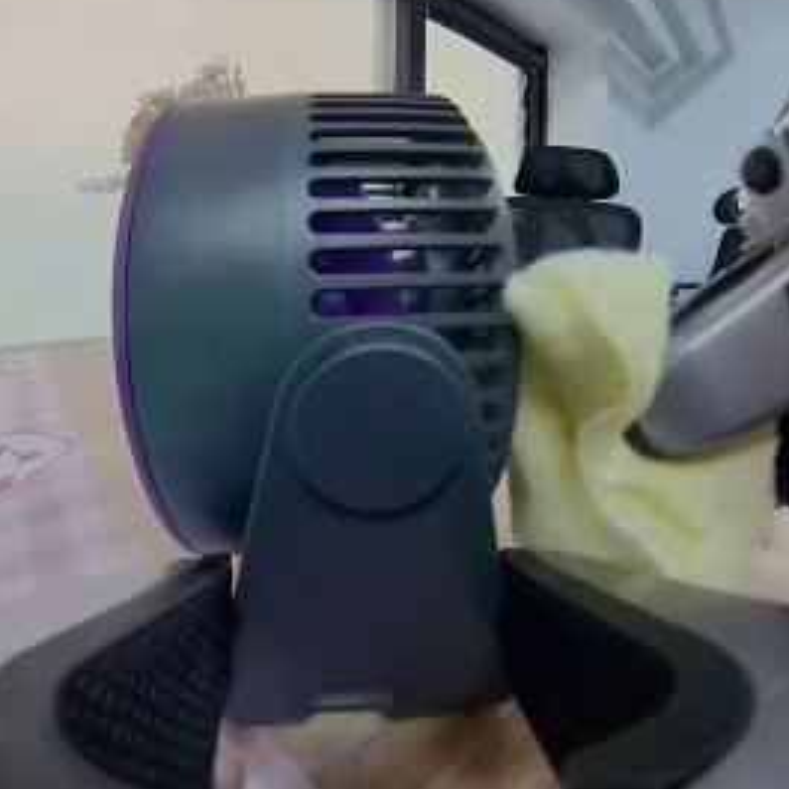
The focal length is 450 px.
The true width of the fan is 2.8 inches.
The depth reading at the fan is 2.3 inches.
